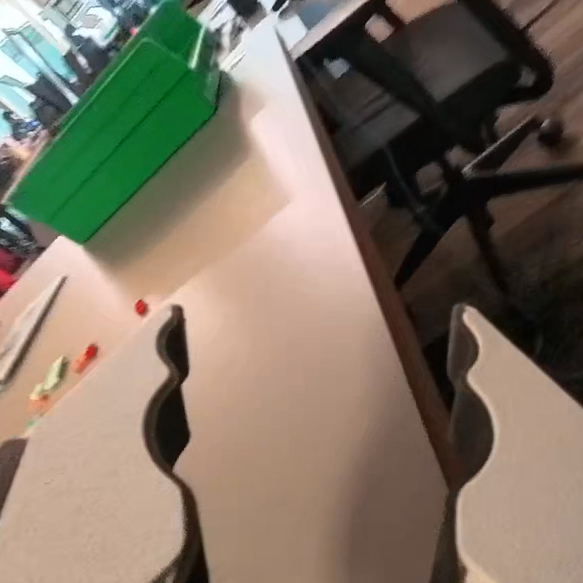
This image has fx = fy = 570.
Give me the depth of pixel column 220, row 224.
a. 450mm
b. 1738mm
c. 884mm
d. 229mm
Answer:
a.
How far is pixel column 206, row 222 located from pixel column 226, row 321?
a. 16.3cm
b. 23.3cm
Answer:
a.
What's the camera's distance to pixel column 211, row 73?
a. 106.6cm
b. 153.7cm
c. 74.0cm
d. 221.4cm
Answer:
c.
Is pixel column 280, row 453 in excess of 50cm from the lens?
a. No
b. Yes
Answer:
a.
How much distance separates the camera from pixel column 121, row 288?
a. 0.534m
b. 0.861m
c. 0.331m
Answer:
a.
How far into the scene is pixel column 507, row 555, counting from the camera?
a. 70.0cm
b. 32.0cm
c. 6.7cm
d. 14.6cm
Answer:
c.
